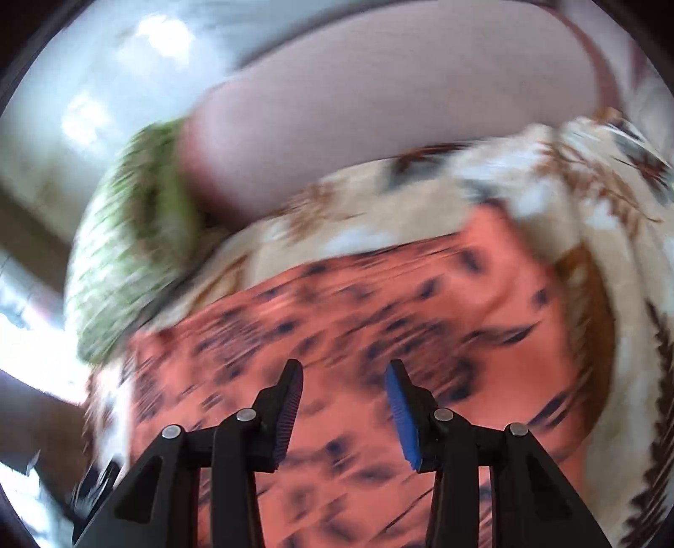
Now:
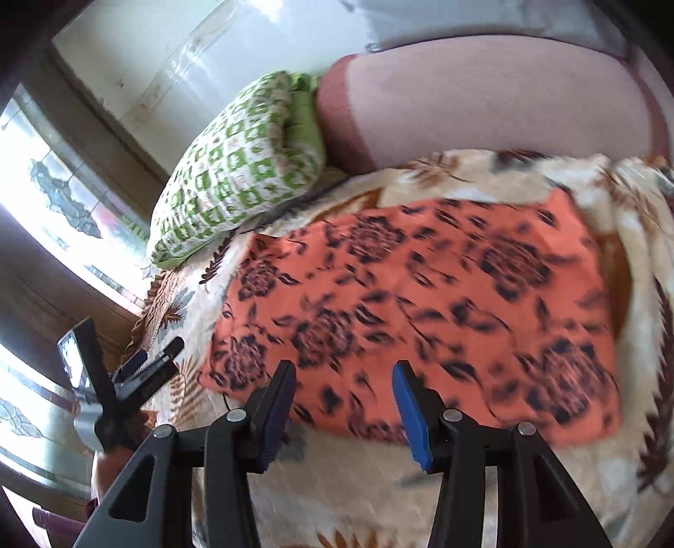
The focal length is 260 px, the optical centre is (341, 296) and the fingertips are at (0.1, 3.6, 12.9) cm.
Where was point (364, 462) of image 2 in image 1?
out of view
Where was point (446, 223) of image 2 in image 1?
[311, 308]
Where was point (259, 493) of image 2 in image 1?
out of view
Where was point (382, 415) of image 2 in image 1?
out of view
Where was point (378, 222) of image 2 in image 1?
[236, 316]
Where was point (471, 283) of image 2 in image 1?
[354, 410]
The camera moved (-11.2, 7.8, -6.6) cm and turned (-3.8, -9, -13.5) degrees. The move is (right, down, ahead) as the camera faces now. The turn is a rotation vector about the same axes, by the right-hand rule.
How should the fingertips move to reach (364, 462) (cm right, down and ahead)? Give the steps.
Match in image 1: out of view, so can't triangulate
Depth by eye ≈ 19.9 cm
Right of the camera ≈ 2.1 cm
Down from the camera ≈ 15.0 cm
From the fingertips = (right, down, depth) - fingertips = (2.1, 15.0, 19.9) - (0.1, 3.6, 12.9) = (2.0, 11.4, 7.0) cm
Between the fingers? no
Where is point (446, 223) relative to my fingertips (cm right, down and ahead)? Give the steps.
Match in image 1: (311, 308)
Lens distortion: too large to triangulate
Depth by eye ≈ 27.5 cm
Right of the camera ≈ 12.1 cm
Down from the camera ≈ -8.5 cm
From the fingertips = (right, down, depth) - fingertips = (12.1, -8.5, 27.5) - (0.1, 3.6, 12.9) = (12.0, -12.1, 14.6) cm
Between the fingers? no
